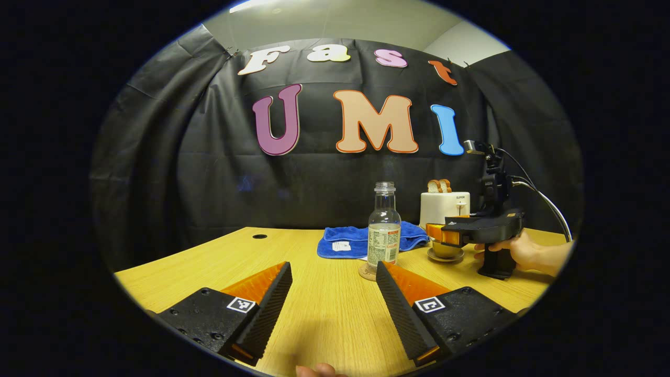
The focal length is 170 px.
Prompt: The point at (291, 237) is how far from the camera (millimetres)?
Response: Close to 550 mm.

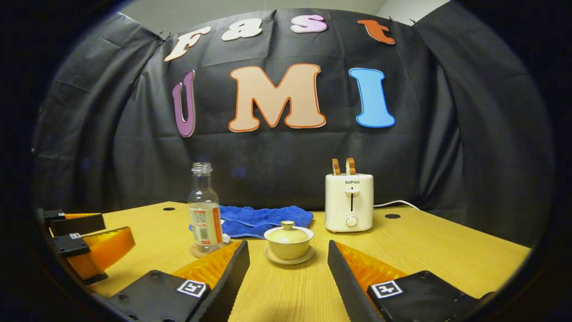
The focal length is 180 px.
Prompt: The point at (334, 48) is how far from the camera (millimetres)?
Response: Close to 623 mm.

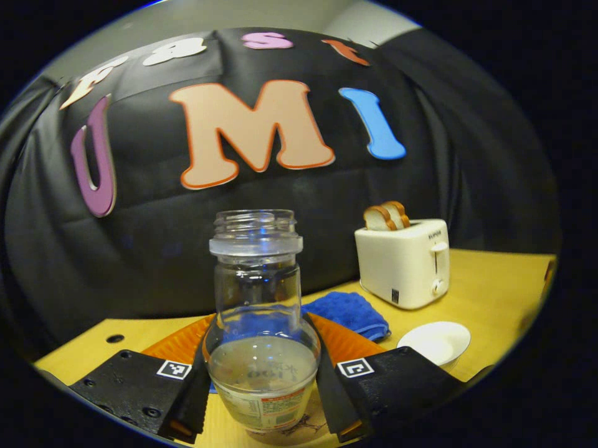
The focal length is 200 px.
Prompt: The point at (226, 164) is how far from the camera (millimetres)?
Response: Close to 380 mm.

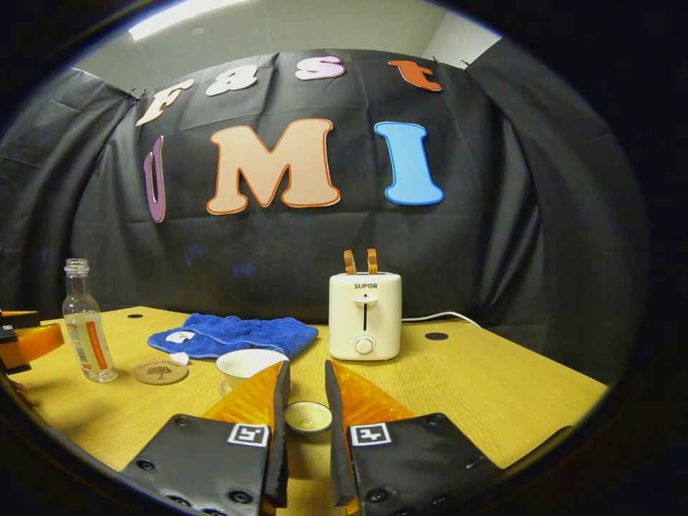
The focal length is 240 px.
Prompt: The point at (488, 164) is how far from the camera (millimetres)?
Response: Close to 559 mm.

